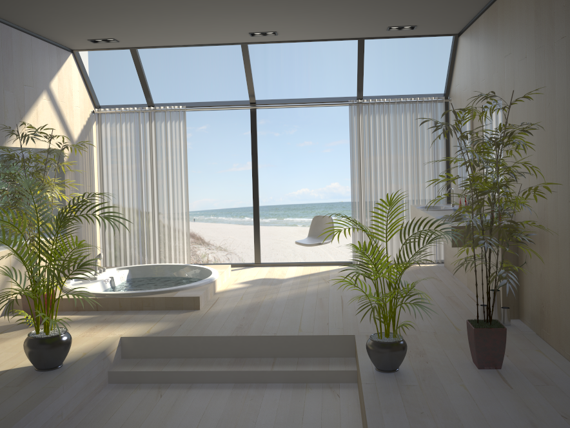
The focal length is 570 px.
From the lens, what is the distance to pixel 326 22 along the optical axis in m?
5.73

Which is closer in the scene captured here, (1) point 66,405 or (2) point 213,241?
(1) point 66,405

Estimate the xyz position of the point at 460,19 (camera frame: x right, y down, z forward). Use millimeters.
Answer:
(1800, -1994, 5729)

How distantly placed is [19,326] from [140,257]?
2.58 metres

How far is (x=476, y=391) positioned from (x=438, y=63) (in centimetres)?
1467

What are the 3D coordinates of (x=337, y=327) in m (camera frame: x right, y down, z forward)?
(0.42, 0.91, 4.64)

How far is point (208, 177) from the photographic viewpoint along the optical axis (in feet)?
56.9

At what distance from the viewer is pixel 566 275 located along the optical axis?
3.70 meters

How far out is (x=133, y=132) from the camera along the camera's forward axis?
24.2ft

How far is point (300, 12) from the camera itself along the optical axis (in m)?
5.31

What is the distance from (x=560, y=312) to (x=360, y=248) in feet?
4.94

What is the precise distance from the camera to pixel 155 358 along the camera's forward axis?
15.0ft

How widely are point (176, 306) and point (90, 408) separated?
5.09ft

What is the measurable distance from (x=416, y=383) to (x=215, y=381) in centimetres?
154

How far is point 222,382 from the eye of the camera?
14.0ft

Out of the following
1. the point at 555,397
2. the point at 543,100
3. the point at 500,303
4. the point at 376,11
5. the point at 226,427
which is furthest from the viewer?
the point at 376,11

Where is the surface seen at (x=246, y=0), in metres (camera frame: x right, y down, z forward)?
(-0.34, -1.86, 4.89)

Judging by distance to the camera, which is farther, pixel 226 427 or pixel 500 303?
pixel 500 303

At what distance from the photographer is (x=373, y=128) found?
23.4 feet

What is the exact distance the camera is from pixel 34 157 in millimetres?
4990

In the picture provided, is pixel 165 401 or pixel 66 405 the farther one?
pixel 165 401

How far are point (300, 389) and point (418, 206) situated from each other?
314 cm

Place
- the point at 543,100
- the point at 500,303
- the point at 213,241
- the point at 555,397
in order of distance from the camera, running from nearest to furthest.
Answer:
the point at 555,397, the point at 543,100, the point at 500,303, the point at 213,241
